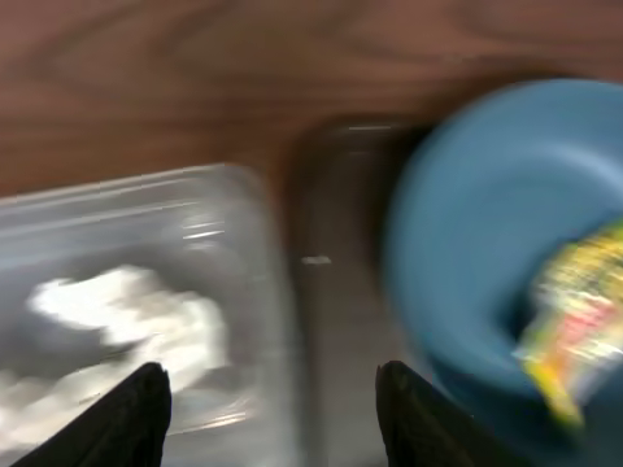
Fingertips: closer than 50 cm to the dark blue plate seen at 474,221? Reply YES or NO.
YES
Looking at the image, does the yellow wrapper seen at 597,311 sit to the right of the end effector? Reply YES or NO.
YES
fingertips to the yellow wrapper seen at 597,311, forward component along the tool axis only (centimetres)? Number only.
12.4
